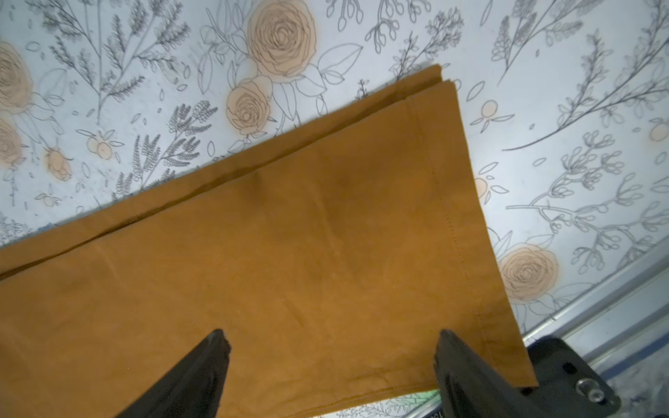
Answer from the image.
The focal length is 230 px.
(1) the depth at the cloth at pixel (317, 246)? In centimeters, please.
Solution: Around 16 cm
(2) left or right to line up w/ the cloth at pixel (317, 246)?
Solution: Left
